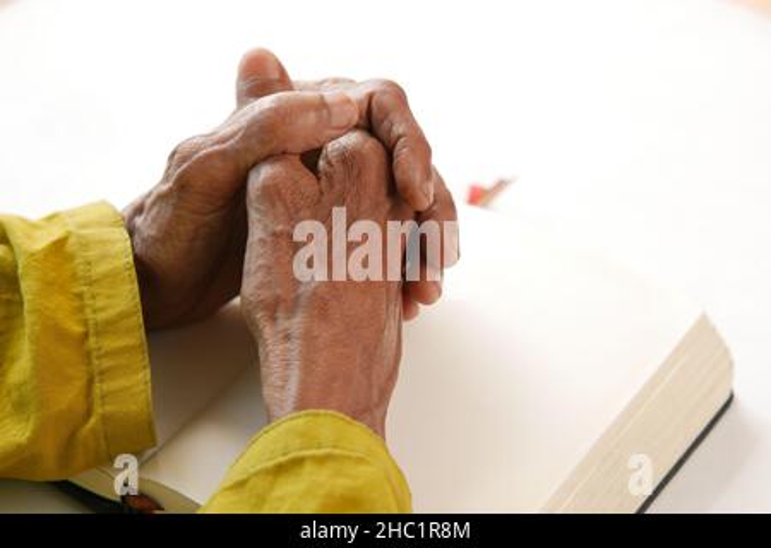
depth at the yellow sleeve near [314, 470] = 0.747 m
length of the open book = 0.329 m
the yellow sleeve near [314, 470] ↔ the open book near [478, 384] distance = 0.151 m
